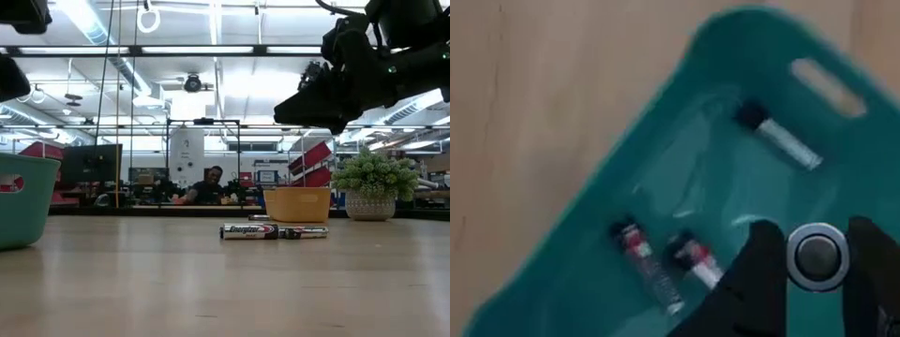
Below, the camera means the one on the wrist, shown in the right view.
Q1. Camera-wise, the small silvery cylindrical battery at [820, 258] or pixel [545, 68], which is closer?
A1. The small silvery cylindrical battery at [820, 258]

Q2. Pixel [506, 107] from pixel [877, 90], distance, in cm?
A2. ~14.4 centimetres

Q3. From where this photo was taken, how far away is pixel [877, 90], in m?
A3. ~0.160 metres

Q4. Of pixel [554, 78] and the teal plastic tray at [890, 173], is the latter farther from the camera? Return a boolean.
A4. False

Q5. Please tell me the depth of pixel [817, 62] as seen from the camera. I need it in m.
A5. ~0.166 metres

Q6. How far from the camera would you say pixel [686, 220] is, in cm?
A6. ~20.2 centimetres

